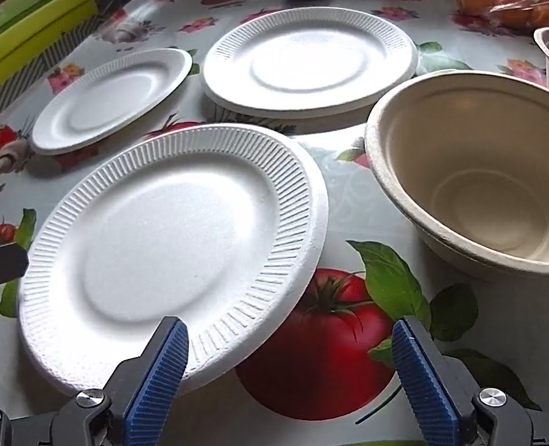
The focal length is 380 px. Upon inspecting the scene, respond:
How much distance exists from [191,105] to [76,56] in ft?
0.835

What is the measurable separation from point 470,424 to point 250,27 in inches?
13.99

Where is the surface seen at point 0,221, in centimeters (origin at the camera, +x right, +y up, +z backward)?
(-22.6, 0.2, -24.9)

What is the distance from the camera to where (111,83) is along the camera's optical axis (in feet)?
1.192

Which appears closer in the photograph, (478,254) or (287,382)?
(478,254)

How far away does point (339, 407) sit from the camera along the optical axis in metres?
0.126

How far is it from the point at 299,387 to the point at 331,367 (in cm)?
1.5

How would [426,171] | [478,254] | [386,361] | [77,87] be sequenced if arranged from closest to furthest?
[478,254], [386,361], [426,171], [77,87]

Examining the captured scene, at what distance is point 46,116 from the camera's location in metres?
0.330

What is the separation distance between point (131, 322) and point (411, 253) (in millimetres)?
133

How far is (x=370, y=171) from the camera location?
7.98 inches

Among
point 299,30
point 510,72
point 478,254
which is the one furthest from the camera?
point 299,30

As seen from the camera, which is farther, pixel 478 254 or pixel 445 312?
pixel 445 312

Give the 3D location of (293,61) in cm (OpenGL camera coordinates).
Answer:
(1.6, 13.6, -29.5)

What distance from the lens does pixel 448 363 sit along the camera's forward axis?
86 millimetres

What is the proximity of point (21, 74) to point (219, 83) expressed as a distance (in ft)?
1.361

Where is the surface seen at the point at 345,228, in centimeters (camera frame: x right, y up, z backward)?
(3.5, -0.3, -18.1)

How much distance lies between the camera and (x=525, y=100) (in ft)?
0.536

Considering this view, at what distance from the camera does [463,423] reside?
0.065 meters

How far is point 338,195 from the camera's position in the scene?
19.5 centimetres

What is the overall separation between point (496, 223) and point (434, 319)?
0.063m

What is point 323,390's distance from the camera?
13.2 centimetres

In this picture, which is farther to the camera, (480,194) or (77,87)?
(77,87)
